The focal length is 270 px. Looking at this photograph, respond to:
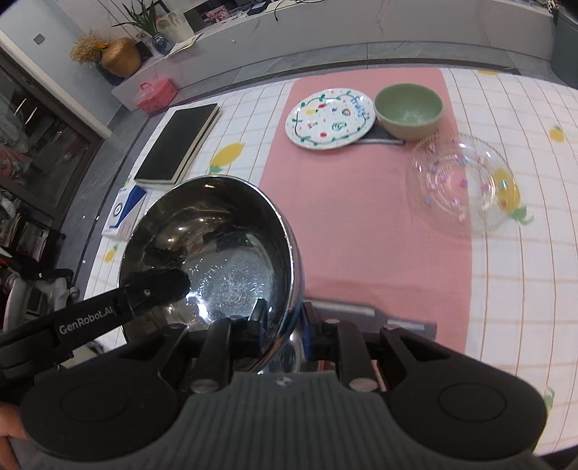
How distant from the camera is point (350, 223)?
313 mm

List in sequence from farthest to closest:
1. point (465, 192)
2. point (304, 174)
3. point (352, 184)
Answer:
point (304, 174)
point (352, 184)
point (465, 192)

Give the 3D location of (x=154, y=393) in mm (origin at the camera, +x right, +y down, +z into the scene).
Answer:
(-30, 34, 50)

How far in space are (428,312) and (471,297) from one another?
2.00 inches

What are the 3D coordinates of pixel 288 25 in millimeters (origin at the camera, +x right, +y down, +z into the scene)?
(15, -1132, 1064)

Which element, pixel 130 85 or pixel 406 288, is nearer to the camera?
pixel 406 288

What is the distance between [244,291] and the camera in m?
0.16

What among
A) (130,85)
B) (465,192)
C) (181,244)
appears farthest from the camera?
(130,85)

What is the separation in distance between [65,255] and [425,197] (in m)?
2.08

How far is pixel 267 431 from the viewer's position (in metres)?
0.04

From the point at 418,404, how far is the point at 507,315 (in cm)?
25.7

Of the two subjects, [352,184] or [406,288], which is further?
[352,184]

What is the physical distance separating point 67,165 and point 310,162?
2.61 metres

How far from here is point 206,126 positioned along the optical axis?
493 millimetres

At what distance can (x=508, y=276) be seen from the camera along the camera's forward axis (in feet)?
0.71

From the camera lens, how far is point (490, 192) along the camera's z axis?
10.05 inches

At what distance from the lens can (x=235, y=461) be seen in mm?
35

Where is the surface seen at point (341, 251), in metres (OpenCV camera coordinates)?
(0.063, 0.008, 0.305)

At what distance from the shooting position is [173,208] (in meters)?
0.15

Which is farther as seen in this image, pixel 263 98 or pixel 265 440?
pixel 263 98

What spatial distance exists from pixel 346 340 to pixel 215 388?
4.3cm

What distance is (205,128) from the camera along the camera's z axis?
0.49 metres

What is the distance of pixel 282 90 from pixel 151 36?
5.379ft
